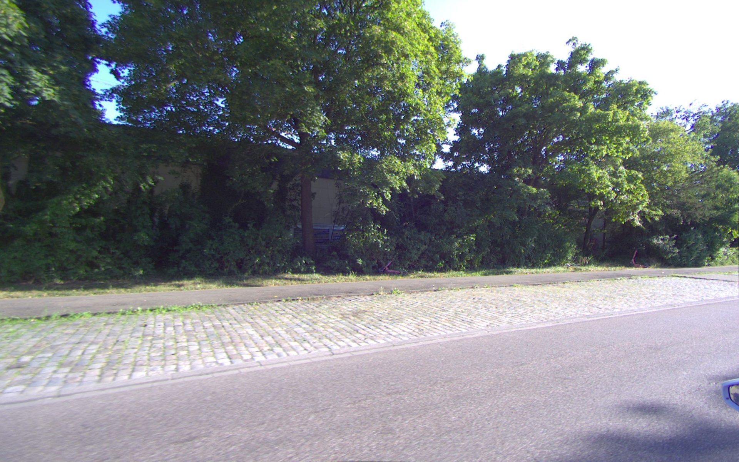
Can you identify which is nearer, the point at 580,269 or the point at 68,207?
the point at 68,207

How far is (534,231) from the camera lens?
63.7ft

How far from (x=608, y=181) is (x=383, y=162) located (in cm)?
1510

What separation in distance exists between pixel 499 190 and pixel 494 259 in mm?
3781

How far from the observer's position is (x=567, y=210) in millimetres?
27953

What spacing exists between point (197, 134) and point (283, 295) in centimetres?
712

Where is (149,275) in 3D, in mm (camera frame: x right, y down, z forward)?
(-6982, 1243, 11873)

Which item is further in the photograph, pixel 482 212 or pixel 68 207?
pixel 482 212

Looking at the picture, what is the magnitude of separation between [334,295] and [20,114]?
10.0 m

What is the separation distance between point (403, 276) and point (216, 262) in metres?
6.65

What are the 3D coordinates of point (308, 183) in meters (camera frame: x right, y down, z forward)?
(-2.77, -2.07, 16.30)

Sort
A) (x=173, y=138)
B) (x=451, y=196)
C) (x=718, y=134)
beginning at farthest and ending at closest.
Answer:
(x=718, y=134)
(x=451, y=196)
(x=173, y=138)

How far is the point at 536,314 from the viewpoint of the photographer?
824 centimetres

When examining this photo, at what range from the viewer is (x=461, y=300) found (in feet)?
30.5

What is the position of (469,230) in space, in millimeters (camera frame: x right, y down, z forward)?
(4708, -171, 18375)

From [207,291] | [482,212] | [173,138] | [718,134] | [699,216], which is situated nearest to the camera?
[207,291]

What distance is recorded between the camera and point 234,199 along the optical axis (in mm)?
17959

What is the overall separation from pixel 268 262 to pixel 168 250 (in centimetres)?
355

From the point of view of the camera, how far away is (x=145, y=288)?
1028 centimetres

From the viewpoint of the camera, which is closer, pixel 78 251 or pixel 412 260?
pixel 78 251

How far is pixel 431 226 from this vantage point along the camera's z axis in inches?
713

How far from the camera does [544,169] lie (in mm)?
19607

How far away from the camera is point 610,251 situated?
32.5 m
